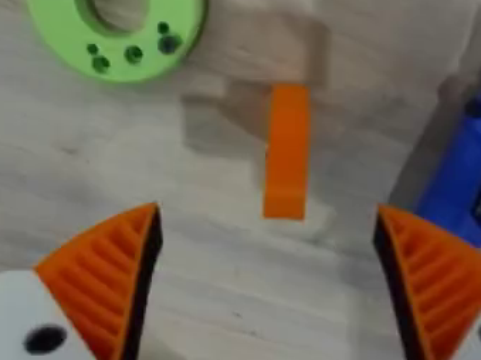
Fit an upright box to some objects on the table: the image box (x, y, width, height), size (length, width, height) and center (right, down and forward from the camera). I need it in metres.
1. orange plastic block: [262, 85, 49, 135], [0.041, 0.020, 0.089], [0.025, -0.021, 0.274] m

